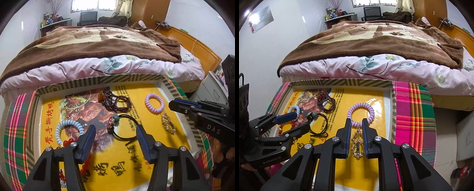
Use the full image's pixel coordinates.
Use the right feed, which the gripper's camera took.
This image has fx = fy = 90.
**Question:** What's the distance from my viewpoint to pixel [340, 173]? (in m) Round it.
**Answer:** 0.12 metres

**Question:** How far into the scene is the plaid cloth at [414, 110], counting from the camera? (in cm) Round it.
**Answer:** 16 centimetres

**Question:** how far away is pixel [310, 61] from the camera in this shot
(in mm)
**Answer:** 483 millimetres

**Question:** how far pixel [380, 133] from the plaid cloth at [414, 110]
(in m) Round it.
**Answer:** 0.09 metres

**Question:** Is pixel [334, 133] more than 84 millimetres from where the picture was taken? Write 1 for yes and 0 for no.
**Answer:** 1

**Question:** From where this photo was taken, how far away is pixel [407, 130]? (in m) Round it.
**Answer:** 0.14 metres

